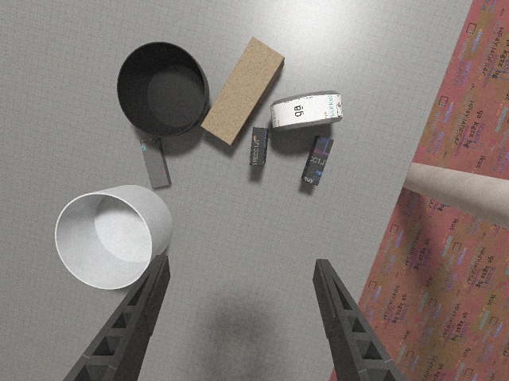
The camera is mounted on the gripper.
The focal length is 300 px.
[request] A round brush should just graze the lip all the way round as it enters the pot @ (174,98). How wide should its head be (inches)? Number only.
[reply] 4.3
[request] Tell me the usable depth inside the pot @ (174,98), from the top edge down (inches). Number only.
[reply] 2.1
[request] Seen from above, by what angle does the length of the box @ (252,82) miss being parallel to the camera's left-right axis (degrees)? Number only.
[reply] 57
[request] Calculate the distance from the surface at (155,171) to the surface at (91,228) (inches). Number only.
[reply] 5.4
